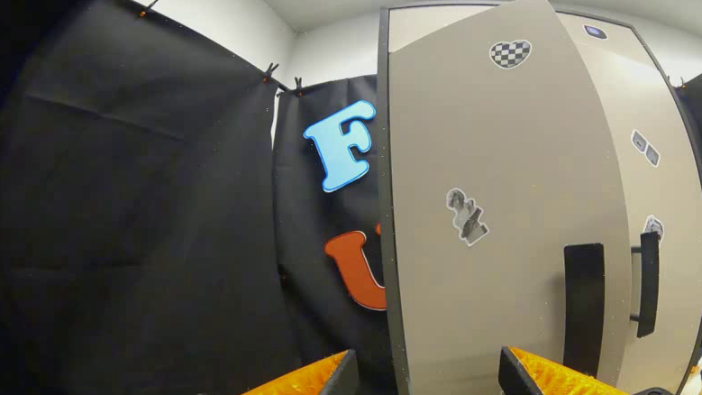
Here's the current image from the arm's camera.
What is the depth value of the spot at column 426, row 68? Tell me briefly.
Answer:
It's about 343 mm away.
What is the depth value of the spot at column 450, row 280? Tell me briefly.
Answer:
It's about 289 mm away.
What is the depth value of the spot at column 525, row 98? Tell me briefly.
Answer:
It's about 243 mm away.
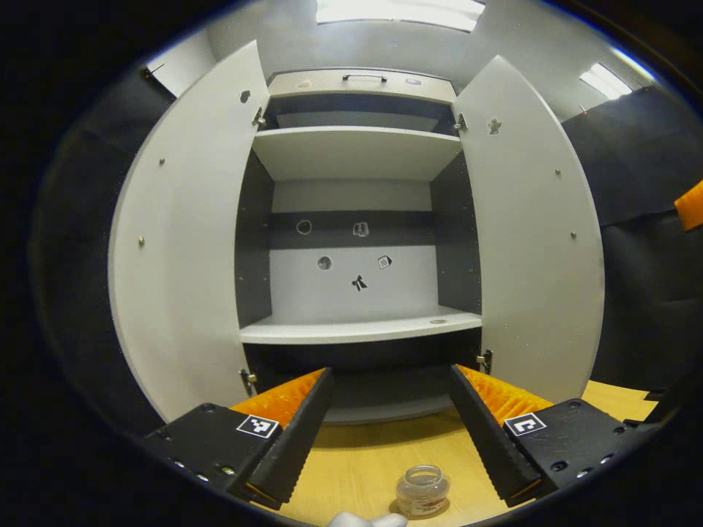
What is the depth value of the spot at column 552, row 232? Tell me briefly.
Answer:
It's about 224 mm away.
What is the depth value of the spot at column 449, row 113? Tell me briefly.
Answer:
It's about 451 mm away.
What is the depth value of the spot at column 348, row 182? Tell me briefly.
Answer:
It's about 646 mm away.
